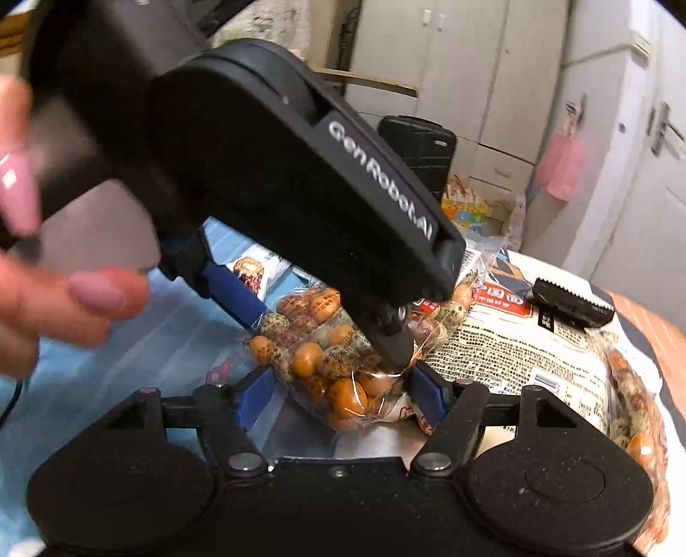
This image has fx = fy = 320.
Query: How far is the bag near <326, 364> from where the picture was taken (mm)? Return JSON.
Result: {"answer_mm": 146}
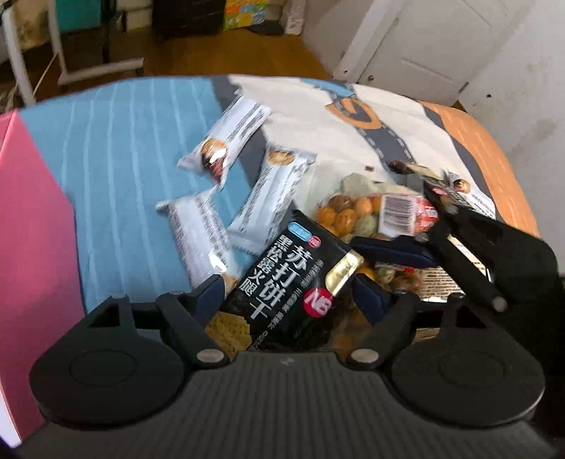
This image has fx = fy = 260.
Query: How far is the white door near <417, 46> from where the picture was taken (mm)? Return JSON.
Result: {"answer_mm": 980}
